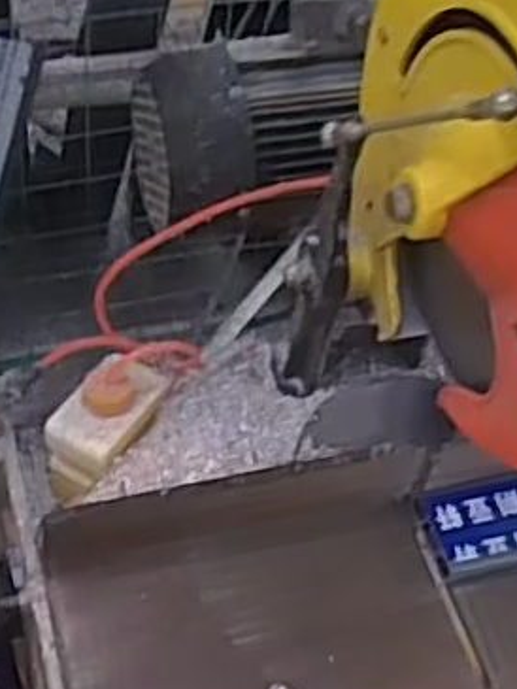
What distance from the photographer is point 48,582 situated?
2.474 feet

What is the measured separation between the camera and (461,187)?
578 mm

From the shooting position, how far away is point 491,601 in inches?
30.88

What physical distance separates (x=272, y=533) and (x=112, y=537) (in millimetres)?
114

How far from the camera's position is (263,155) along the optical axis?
824 mm

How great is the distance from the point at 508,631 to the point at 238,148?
1.312 feet

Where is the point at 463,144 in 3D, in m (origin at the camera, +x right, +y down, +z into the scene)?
(0.105, -0.103, 0.570)

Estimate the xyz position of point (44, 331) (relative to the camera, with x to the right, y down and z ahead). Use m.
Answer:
(-0.355, -0.021, 1.771)

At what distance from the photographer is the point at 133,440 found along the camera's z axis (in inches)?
32.90

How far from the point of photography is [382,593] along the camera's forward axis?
0.78 m

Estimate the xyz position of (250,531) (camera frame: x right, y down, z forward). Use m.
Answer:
(-0.006, 0.133, 0.760)

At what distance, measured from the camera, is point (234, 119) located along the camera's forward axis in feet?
2.62

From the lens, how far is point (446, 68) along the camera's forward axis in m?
0.61

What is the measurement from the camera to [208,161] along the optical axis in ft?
2.60
